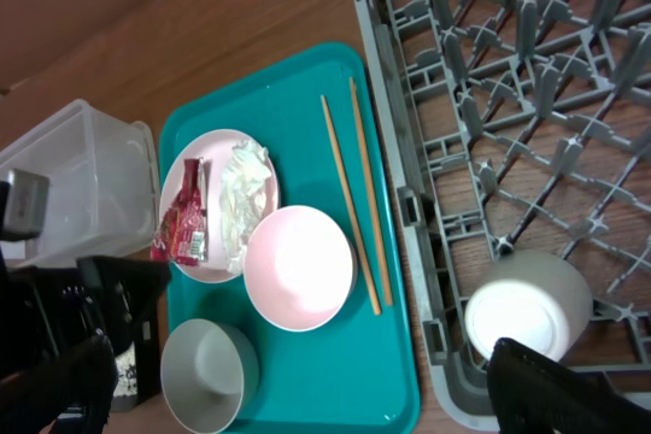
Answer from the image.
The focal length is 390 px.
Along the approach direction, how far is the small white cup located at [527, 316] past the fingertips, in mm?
110 mm.
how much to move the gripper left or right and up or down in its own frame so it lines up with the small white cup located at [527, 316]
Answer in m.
0.131 m to the right, 0.076 m down.
